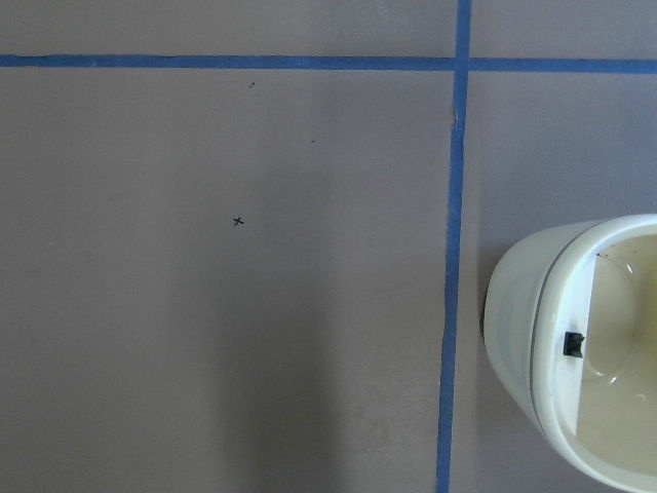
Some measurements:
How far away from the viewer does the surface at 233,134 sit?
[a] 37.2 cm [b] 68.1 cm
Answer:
[a] 37.2 cm
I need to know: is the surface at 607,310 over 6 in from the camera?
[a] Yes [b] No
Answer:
[a] Yes
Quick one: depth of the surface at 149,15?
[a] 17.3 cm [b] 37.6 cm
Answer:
[b] 37.6 cm
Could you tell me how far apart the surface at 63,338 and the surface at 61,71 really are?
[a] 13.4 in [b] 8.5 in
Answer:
[b] 8.5 in
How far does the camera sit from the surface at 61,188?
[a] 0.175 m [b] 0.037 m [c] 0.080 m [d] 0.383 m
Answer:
[d] 0.383 m
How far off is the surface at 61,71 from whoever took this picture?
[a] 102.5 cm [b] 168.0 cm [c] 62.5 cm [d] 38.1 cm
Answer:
[d] 38.1 cm
